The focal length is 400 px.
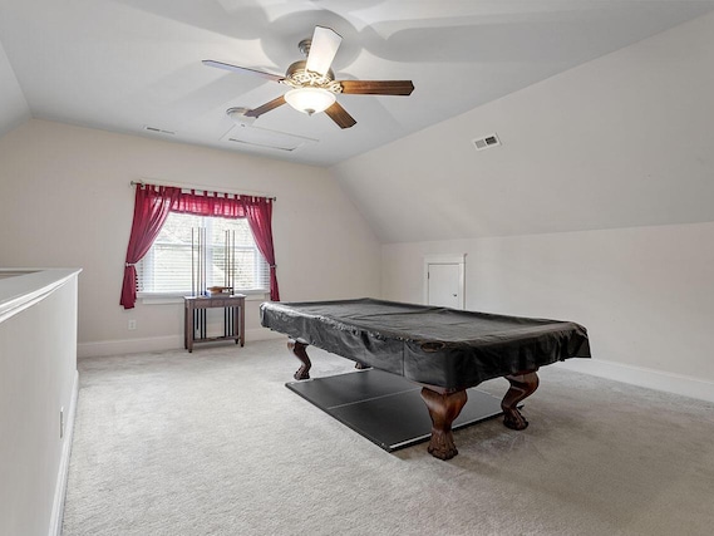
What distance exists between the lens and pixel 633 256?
3.90 metres

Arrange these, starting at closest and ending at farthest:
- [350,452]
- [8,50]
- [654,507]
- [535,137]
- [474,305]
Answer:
[654,507] → [350,452] → [8,50] → [535,137] → [474,305]

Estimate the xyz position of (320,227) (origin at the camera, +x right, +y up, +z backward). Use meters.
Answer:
(-0.56, 0.62, -6.16)

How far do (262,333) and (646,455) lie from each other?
14.4 ft

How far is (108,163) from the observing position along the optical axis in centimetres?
453

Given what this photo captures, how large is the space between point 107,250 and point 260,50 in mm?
3052

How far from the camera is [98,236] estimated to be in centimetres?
447

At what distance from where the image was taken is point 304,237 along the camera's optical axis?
5992 millimetres

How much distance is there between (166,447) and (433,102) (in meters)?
3.42

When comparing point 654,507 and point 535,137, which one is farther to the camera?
point 535,137

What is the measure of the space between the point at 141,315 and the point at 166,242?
922 mm

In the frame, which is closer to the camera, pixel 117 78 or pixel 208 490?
pixel 208 490

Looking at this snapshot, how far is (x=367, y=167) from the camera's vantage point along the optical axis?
557cm

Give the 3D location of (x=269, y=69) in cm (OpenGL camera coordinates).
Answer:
(-69, 154, -311)

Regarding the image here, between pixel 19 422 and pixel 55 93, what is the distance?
12.0 feet

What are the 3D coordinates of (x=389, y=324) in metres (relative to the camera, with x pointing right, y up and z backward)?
(0.22, -0.38, -2.72)

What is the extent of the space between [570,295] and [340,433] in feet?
10.2

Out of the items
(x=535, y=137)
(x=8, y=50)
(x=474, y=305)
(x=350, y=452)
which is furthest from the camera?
(x=474, y=305)

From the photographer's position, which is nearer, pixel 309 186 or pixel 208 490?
pixel 208 490

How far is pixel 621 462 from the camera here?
222cm

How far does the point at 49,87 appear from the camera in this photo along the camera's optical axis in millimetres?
3375

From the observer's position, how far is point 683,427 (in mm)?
2744

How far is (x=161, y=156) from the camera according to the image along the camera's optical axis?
4.83 metres
